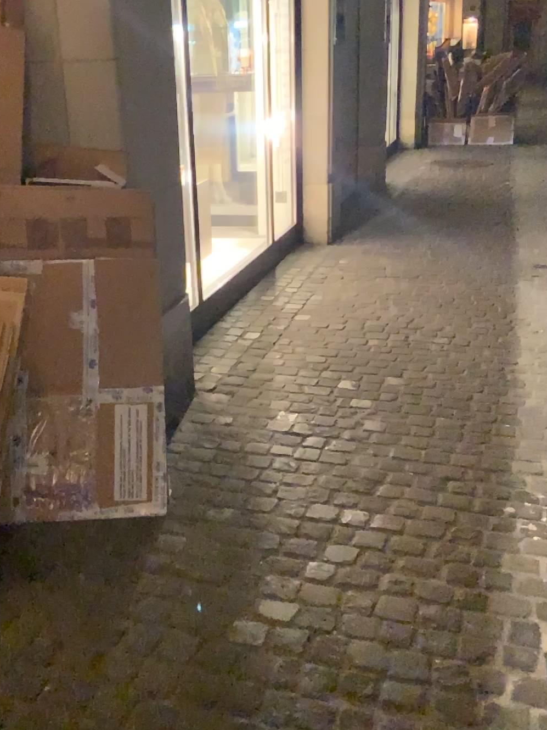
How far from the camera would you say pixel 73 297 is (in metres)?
2.67

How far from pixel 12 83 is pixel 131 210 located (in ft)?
1.83

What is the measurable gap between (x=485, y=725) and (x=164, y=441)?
1.60 meters

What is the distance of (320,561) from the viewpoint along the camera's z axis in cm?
247

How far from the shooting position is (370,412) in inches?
136

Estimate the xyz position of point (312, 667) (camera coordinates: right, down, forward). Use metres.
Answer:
(0.09, 0.71, 2.05)

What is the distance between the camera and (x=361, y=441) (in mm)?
3214

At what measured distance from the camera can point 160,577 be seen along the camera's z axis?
2392 mm

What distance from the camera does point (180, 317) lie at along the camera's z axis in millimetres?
3477

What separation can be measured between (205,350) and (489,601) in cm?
222

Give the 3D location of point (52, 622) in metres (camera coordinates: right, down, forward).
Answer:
(-0.56, 0.65, 2.19)

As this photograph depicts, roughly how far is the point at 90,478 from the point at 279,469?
669mm

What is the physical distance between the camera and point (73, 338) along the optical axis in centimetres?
268

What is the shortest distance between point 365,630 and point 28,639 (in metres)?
0.84

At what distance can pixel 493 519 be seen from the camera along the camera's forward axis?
268 cm

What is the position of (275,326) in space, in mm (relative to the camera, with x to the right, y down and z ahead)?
(9, -203, 4559)

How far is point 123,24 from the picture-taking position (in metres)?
2.79
